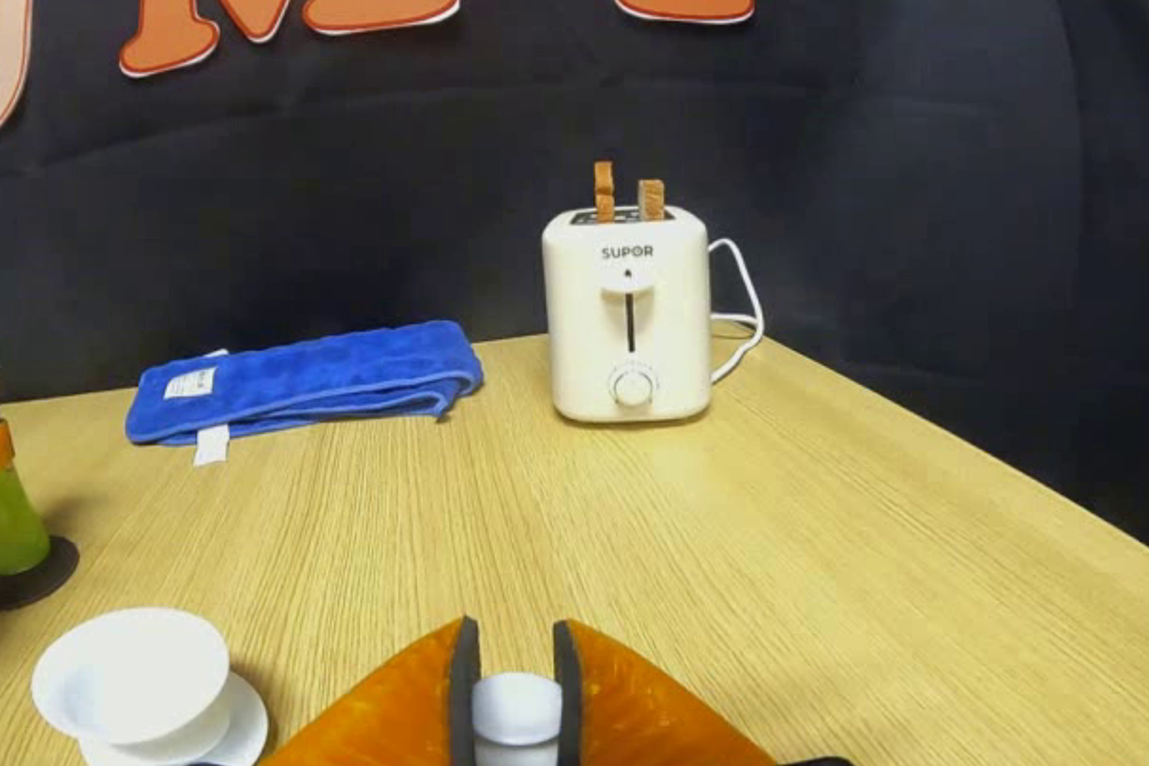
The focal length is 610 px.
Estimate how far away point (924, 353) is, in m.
0.64
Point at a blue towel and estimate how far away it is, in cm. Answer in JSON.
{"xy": [397, 370], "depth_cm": 59.5}
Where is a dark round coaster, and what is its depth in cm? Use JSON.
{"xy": [35, 584], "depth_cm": 28.5}
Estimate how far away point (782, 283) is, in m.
0.71
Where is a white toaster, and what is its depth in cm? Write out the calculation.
Pixel: (624, 266)
Endpoints: (547, 314), (710, 314)
Size in pixels = 710 − 547 = 163 px
True size ≈ 12.6 cm
Distance = focal length × true size / size in pixels = 610 × 12.6 / 163 = 47.2 cm
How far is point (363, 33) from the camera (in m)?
0.55
